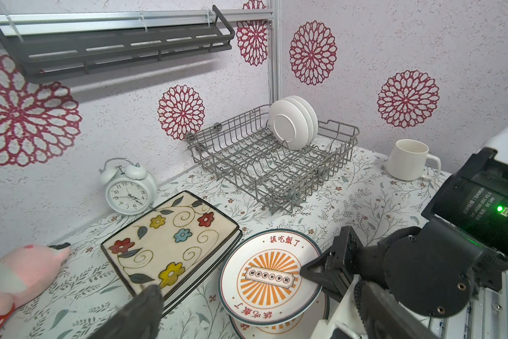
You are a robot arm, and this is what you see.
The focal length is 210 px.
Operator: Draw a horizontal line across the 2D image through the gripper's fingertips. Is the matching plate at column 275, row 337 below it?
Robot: yes
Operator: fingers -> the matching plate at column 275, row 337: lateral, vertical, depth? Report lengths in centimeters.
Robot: right 2.0 cm / down 27.9 cm / forward 12.9 cm
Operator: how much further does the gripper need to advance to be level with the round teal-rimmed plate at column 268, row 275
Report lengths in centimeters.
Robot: approximately 19.3 cm
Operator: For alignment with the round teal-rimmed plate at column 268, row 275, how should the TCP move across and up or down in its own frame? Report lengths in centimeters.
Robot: right 1.0 cm / down 22.3 cm
